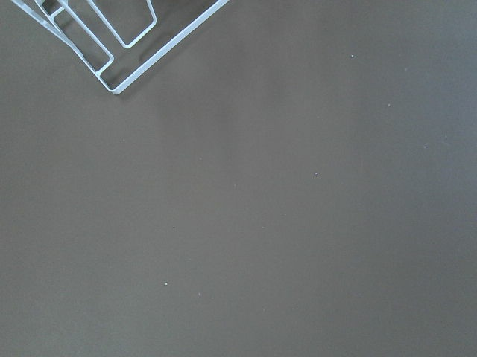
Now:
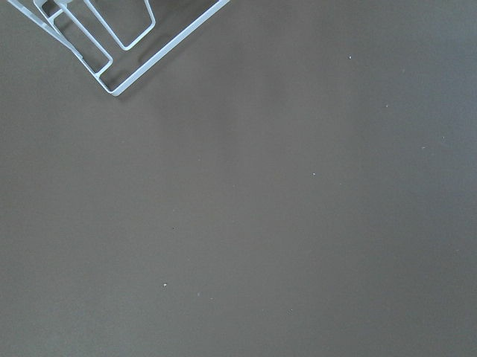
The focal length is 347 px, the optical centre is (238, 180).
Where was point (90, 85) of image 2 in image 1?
[91, 83]
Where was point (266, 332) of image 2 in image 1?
[267, 332]
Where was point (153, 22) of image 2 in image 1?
[154, 21]
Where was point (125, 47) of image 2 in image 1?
[126, 45]
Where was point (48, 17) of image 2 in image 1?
[48, 15]
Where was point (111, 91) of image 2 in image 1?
[112, 89]
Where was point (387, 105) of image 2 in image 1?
[389, 105]
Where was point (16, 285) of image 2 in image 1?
[16, 285]
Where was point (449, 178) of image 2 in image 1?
[451, 177]
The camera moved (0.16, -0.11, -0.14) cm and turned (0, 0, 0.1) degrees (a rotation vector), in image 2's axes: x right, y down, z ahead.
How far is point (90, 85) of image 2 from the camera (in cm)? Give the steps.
In image 1: (91, 83)
Lens distortion: small
Without the rotation = (91, 83) rotated by (0, 0, -0.1) degrees = (91, 83)
Disparity in y = 83 − 85 = -2 px, too small to triangulate
Depth by eye ≈ 37.6 cm
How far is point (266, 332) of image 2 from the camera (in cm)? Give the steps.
In image 1: (267, 332)
Lens distortion: small
Without the rotation = (267, 332) rotated by (0, 0, -0.1) degrees = (267, 332)
Disparity in x = 267 − 266 = 1 px, too small to triangulate
Depth by eye ≈ 37.9 cm
